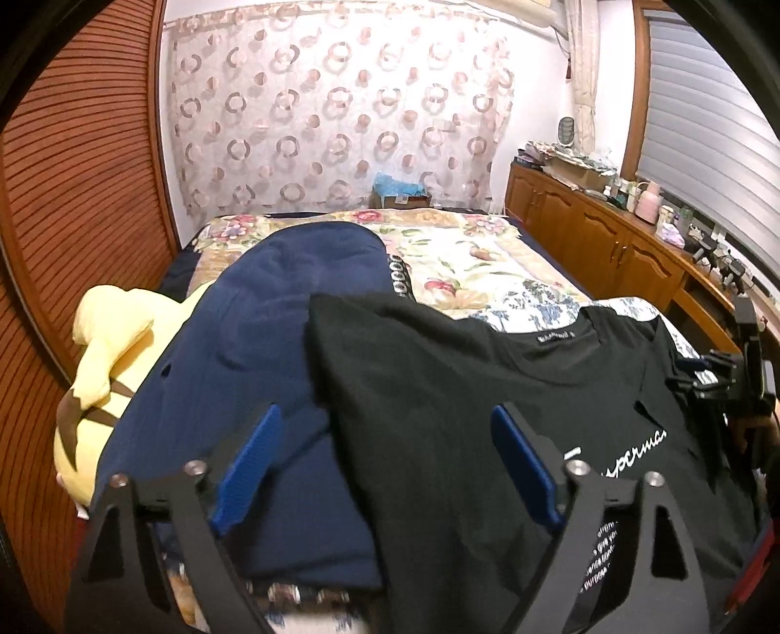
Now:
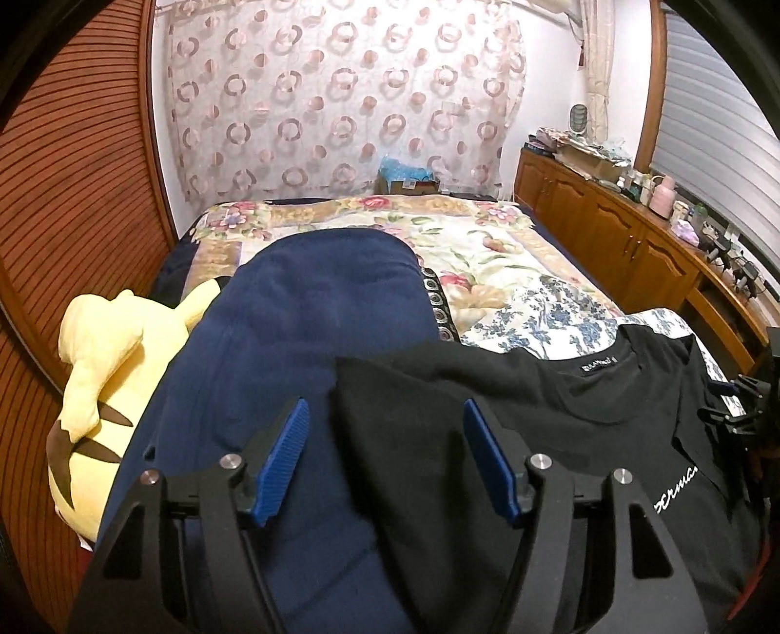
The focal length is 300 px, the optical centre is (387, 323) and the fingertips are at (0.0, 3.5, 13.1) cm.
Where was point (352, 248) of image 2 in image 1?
[332, 235]
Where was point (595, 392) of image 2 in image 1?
[550, 359]
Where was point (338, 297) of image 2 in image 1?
[319, 267]
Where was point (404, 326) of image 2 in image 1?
[367, 285]
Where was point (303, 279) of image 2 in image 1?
[291, 257]
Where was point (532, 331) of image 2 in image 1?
[492, 311]
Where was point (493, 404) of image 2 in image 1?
[443, 353]
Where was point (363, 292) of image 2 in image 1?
[338, 264]
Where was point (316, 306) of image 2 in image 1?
[302, 274]
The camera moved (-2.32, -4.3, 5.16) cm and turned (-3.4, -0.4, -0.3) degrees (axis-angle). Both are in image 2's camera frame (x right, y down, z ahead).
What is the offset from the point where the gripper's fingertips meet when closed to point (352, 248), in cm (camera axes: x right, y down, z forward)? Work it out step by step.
In image 1: (332, 235)
Lens distortion: too large to triangulate
Estimated depth ≈ 20.5 cm
Right of the camera ≈ -2.4 cm
Down from the camera ≈ -5.3 cm
From the fingertips = (right, down, depth) - fingertips = (-2.4, -5.3, 20.5) - (0.0, 3.5, 13.1) = (-2.4, -8.8, 7.4) cm
Would the fingertips close on that exact spot? no
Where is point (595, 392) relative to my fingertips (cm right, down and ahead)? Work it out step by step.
In image 1: (550, 359)
Lens distortion: too large to triangulate
Estimated depth ≈ 22.6 cm
Right of the camera ≈ 19.5 cm
Down from the camera ≈ 6.5 cm
From the fingertips = (right, down, depth) - fingertips = (19.5, 6.5, 22.6) - (0.0, 3.5, 13.1) = (19.5, 3.0, 9.5) cm
Would the fingertips close on that exact spot? no
